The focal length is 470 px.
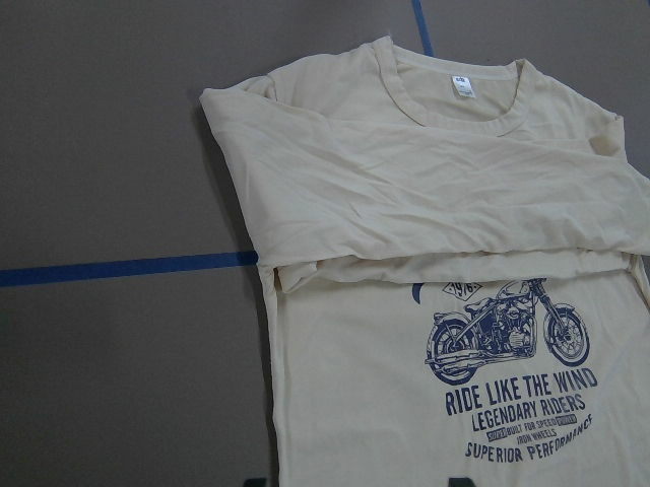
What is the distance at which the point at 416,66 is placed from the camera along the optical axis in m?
0.439

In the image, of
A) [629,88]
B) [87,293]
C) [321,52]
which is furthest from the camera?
[629,88]

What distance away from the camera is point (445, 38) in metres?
0.466

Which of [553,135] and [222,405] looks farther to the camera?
[553,135]

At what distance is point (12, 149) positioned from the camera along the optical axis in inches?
11.50

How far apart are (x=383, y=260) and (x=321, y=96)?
145 millimetres

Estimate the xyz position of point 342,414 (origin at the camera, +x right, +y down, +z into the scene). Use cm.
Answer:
(1.2, 11.6, 32.4)

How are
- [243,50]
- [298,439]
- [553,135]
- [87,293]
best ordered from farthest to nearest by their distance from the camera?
1. [553,135]
2. [243,50]
3. [298,439]
4. [87,293]

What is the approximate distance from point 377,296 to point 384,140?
0.445 ft

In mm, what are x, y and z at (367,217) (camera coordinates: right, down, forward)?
(32, -22, 368)

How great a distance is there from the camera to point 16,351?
0.870 ft

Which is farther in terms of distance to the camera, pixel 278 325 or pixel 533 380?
pixel 533 380

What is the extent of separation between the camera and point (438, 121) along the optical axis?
0.431 meters

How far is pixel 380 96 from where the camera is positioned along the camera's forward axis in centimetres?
41.4

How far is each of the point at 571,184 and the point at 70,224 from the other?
1.466 feet

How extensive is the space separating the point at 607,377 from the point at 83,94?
1.582 feet

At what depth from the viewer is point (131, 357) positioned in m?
0.287

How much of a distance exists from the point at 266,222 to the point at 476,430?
0.732 ft

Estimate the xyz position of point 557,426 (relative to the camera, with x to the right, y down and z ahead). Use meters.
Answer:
(0.190, 0.148, 0.387)

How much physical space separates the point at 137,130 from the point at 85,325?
0.443 ft

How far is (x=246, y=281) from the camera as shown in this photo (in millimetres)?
326

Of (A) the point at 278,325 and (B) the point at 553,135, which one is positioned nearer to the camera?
(A) the point at 278,325

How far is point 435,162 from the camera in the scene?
0.415 m
